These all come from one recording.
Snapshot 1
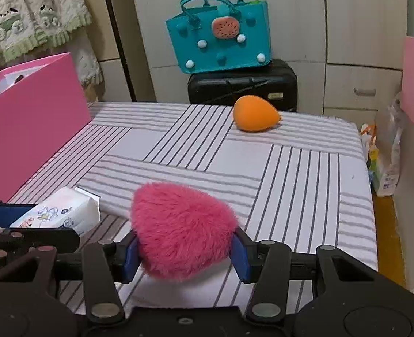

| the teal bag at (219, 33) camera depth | 28.8 inches |
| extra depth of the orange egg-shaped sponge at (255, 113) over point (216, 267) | 4.4 inches |
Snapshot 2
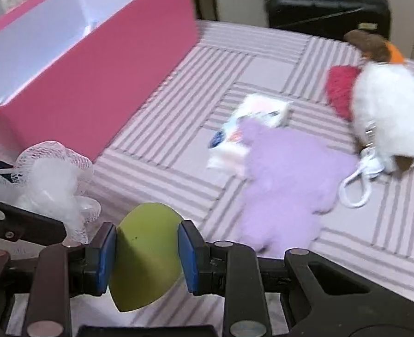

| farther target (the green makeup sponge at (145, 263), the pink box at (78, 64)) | The pink box |
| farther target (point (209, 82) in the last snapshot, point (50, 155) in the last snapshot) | Point (209, 82) in the last snapshot |
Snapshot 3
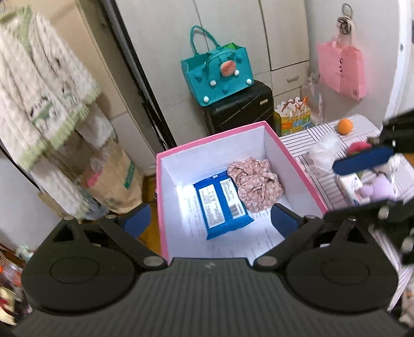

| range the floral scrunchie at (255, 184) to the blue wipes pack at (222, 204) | 2.7 inches |
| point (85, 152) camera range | 41.2 inches |
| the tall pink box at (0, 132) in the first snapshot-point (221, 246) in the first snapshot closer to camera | Point (221, 246) in the first snapshot |
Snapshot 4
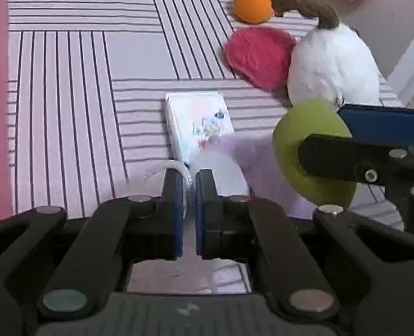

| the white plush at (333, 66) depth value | 11.4 inches |
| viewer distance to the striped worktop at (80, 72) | 12.1 inches |
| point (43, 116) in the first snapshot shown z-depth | 11.5 inches |
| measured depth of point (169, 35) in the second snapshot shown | 14.7 inches |
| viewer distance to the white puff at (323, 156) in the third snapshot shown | 12.7 inches |
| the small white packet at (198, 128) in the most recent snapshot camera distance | 11.0 inches |
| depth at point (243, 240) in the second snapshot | 8.8 inches |
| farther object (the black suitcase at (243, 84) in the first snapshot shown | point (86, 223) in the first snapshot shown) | The black suitcase at (243, 84) in the first snapshot shown |
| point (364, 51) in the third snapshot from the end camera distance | 10.0 inches |
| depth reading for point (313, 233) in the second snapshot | 8.8 inches |
